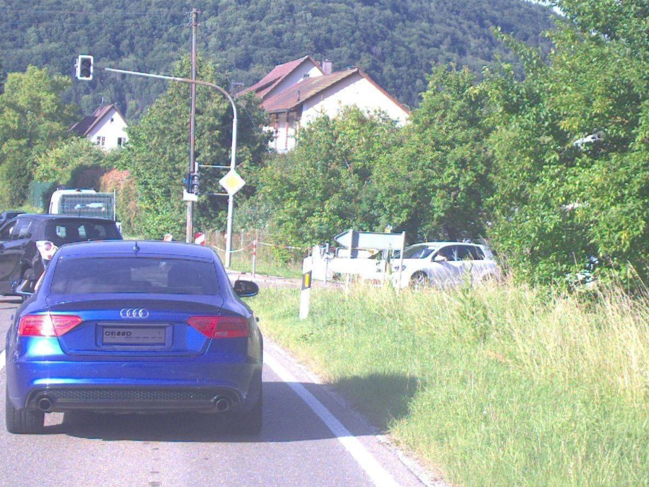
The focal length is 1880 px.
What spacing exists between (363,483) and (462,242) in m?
40.1

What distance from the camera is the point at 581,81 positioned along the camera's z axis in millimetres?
23136

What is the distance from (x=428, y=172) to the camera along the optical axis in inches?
2142

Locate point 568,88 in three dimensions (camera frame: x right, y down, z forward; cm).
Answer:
(304, -192, 2357)

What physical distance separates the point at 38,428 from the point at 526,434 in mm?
3395

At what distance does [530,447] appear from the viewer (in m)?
11.2

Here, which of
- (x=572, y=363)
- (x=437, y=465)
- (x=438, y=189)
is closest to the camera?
(x=437, y=465)

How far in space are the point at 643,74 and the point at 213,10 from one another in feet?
185

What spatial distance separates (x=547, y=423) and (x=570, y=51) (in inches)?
429

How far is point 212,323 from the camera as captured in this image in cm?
1236

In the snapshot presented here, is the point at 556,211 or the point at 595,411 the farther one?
the point at 556,211

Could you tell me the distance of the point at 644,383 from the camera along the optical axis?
14993 millimetres

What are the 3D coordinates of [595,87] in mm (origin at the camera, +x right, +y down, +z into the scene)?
(3240, -1853, 22644)

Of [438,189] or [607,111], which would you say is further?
[438,189]

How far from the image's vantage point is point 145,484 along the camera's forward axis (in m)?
10.8

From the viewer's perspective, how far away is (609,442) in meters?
11.1

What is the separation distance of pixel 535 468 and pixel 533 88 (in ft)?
45.0

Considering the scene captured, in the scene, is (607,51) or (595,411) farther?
(607,51)

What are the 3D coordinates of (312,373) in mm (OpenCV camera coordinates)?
(-120, 1332, 19453)

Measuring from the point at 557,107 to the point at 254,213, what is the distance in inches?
1891

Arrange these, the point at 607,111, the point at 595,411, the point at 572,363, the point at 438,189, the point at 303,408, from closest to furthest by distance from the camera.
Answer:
the point at 595,411
the point at 303,408
the point at 572,363
the point at 607,111
the point at 438,189

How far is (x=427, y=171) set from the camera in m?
54.3

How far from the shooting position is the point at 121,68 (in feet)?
188
